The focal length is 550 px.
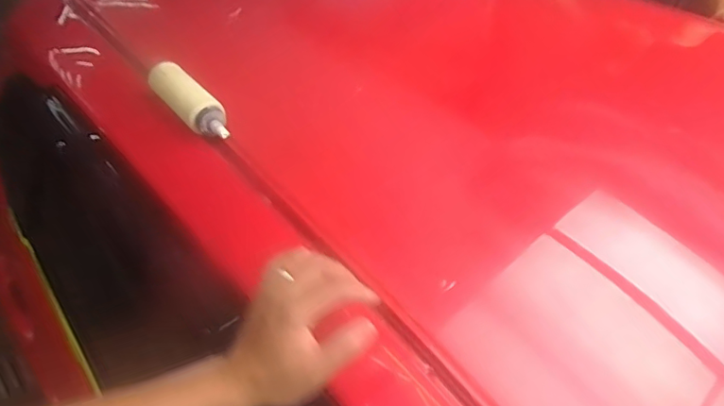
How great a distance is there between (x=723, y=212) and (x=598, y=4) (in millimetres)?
967

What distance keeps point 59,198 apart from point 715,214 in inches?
62.90

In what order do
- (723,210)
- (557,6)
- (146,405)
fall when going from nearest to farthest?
1. (146,405)
2. (723,210)
3. (557,6)

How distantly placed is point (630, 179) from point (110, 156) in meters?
1.18

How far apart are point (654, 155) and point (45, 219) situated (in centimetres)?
164.1

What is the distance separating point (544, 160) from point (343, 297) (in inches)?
15.78

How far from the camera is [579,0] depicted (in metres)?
1.46

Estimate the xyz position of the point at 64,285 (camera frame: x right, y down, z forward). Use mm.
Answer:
(-972, 270, 1794)

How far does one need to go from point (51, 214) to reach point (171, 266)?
38.5cm

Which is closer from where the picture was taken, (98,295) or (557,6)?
(557,6)

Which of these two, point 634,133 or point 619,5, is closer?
point 634,133

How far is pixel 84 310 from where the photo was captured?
1.82 metres

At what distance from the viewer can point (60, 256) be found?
1732 millimetres

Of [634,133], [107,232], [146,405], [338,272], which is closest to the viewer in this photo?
[146,405]

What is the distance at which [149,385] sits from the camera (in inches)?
17.89

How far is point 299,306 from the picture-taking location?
46.2 cm

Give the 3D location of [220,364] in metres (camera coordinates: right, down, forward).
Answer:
(-0.120, 0.138, 0.466)

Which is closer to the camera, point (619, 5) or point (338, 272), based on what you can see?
point (338, 272)

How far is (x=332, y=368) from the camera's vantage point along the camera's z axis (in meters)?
0.46

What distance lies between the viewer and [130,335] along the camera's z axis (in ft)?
6.14

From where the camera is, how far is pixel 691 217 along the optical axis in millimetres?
683

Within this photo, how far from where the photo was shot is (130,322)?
6.114 ft

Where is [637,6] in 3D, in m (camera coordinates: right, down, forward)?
(0.748, -0.535, 1.489)
